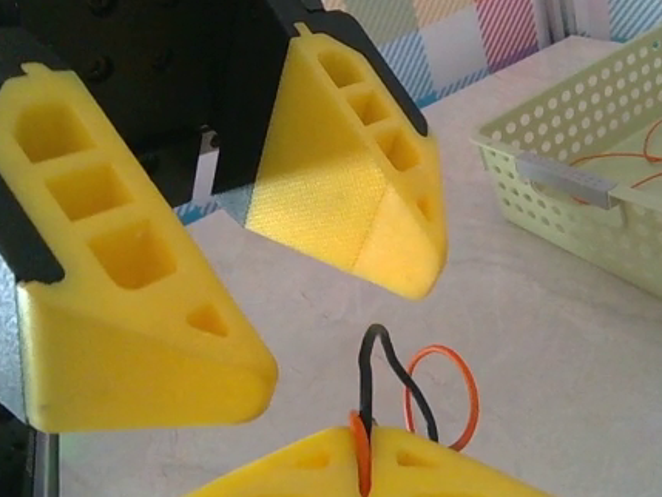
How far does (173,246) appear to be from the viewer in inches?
3.66

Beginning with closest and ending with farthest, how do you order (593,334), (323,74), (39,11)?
(39,11) → (323,74) → (593,334)

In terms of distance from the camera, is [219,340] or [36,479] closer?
[219,340]

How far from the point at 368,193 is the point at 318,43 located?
0.037m

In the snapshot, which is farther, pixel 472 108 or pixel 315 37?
pixel 472 108

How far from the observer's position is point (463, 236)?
19.44 inches

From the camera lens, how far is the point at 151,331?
8.4cm

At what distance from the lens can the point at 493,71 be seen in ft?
2.731

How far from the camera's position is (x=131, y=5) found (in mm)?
127

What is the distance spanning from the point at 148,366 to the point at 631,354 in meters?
0.329

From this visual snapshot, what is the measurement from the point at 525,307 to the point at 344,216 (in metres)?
0.294

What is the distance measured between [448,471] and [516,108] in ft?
1.412

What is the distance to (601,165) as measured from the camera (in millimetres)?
497

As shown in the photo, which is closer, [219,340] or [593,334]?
[219,340]

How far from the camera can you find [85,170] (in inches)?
3.61

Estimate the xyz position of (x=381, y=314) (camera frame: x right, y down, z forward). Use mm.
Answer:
(38, 48, 450)

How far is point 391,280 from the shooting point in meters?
0.139

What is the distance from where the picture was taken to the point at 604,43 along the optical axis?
720 millimetres

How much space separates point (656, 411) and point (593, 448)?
4.0 centimetres

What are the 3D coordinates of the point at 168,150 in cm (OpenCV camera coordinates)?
(-4.2, -2.6, 15.9)

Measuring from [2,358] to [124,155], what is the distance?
0.116 feet

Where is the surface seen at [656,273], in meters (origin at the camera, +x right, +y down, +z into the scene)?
(0.195, 0.015, 0.354)

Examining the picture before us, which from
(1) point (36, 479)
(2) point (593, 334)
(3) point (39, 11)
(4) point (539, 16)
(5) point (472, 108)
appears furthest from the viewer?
(4) point (539, 16)
